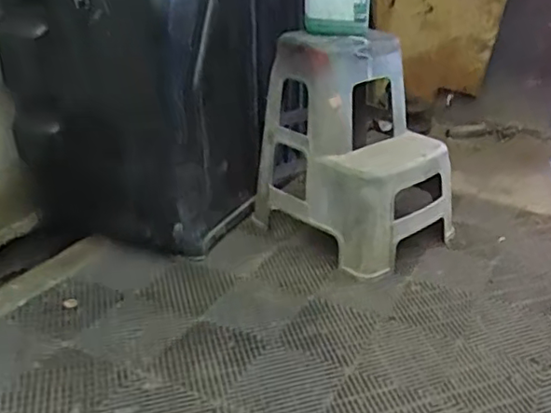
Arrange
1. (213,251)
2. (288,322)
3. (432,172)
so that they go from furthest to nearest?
(213,251), (432,172), (288,322)

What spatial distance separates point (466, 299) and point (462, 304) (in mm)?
25

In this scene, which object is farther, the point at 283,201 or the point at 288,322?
the point at 283,201

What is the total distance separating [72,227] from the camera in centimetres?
210.3

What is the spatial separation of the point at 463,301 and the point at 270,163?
0.752 metres

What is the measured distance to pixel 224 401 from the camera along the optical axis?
4.436ft

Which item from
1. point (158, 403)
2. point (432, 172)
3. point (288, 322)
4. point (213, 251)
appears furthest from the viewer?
point (213, 251)

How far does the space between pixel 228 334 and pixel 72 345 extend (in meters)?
0.350

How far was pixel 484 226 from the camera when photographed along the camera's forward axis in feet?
6.581

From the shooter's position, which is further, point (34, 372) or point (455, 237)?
point (455, 237)

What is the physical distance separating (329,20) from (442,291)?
871 mm

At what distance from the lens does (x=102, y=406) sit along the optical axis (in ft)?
4.457

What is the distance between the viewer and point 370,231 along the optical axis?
5.642 ft

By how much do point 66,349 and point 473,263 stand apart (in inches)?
43.40

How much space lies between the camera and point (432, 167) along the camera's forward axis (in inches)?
70.59

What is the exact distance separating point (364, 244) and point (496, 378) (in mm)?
536

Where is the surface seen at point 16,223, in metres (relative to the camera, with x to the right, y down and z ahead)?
(-0.744, 0.043, 1.993)

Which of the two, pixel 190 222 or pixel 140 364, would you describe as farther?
pixel 190 222

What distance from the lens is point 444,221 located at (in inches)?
72.17

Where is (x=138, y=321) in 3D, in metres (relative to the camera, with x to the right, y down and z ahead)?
(-0.324, 0.278, 1.618)

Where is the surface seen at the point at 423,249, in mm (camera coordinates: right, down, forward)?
(450, 132, 1827)

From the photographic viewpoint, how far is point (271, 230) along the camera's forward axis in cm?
197.5

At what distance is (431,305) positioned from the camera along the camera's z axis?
63.23 inches
